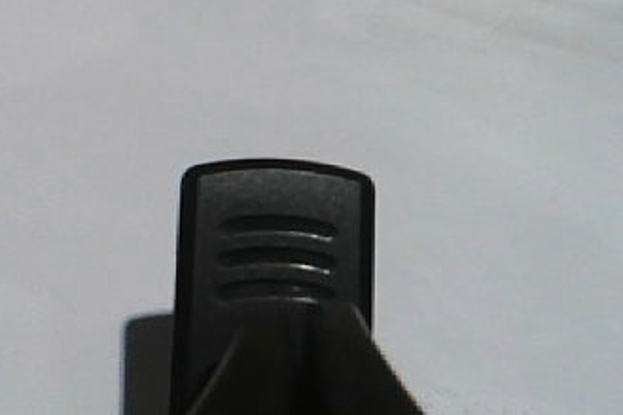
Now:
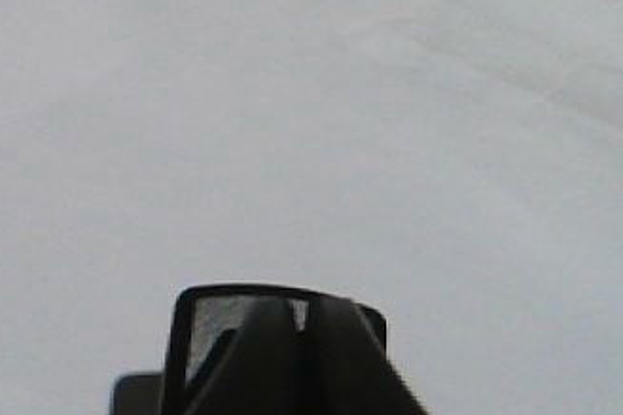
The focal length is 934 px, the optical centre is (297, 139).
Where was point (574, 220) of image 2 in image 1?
[523, 128]
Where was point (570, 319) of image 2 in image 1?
[523, 209]
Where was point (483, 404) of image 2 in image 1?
[453, 282]
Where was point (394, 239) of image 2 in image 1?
[368, 156]
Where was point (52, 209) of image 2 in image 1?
[77, 154]
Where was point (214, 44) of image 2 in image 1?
[202, 8]
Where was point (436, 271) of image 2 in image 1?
[406, 179]
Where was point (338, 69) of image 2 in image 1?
[310, 20]
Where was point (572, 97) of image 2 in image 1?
[516, 26]
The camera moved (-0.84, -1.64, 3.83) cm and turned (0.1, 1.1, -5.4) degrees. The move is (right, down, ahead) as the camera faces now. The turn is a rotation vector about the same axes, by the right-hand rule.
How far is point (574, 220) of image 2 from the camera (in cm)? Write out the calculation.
Match in image 1: (523, 128)
Lens distortion: small
With the camera's turn undone = (523, 128) rotated by (-0.1, -1.1, 5.4) degrees = (504, 150)
Disparity in x = 504 - 574 = -70 px
Pixels from centre = 504 - 297 = 207 px
Depth = (focal length · move right - pixels from centre · move ahead) / disparity = (934 · (-0.84) - 207 · 3.83) / (-70) = (-784.56 - 792.81) / (-70) = -1577.37 / (-70) = 22.5 cm
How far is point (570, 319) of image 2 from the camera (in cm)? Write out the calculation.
Match in image 1: (523, 209)
Lens distortion: small
With the camera's turn undone = (523, 209) rotated by (-0.1, -1.1, 5.4) degrees = (497, 230)
Disparity in y = 230 - 319 = -89 px
Pixels from centre = 230 - 139 = 91 px
Depth = (focal length · move down - pixels from centre · move ahead) / disparity = (934 · (-1.64) - 91 · 3.83) / (-89) = (-1531.76 - 348.53) / (-89) = -1880.29 / (-89) = 21.1 cm
